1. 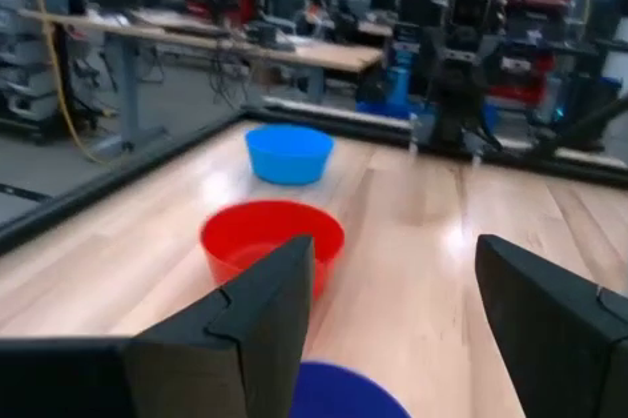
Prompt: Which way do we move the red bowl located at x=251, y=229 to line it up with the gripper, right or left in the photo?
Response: right

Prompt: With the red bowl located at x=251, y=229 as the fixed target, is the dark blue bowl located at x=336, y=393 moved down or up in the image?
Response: up

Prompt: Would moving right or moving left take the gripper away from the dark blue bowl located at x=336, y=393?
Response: right

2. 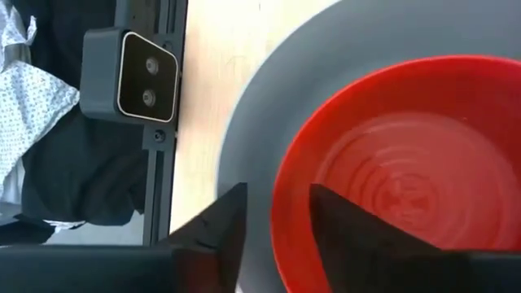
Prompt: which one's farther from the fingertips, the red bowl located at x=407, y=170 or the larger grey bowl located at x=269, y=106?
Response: the red bowl

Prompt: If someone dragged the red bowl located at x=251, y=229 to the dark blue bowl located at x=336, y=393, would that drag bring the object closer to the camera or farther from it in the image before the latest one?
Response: closer

